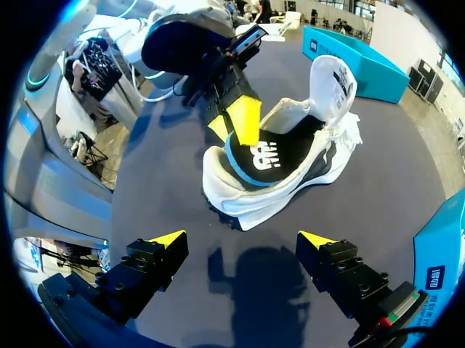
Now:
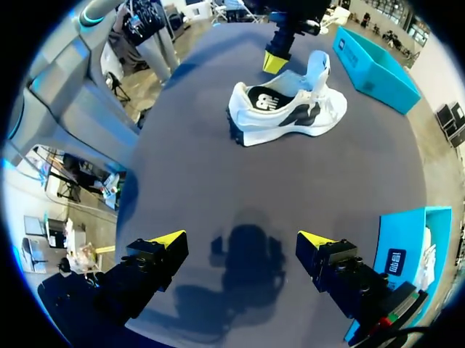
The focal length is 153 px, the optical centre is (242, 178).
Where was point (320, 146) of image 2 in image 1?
[341, 191]
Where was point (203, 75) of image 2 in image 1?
[163, 128]
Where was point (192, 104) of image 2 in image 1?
[158, 176]
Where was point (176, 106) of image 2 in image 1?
[140, 182]
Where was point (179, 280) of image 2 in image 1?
out of view
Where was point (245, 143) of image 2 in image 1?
[244, 228]
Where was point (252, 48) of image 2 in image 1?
hidden
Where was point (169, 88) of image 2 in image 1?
[129, 155]
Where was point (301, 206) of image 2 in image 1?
hidden
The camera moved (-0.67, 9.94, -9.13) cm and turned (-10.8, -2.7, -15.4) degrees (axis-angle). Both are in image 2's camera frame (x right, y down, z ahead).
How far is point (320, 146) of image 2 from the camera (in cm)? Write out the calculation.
In image 1: (341, 191)
Lens distortion: too large to triangulate
Depth by eye ≈ 30.0 cm
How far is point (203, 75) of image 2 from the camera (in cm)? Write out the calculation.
In image 1: (163, 128)
Lens distortion: too large to triangulate
Depth by eye ≈ 39.2 cm
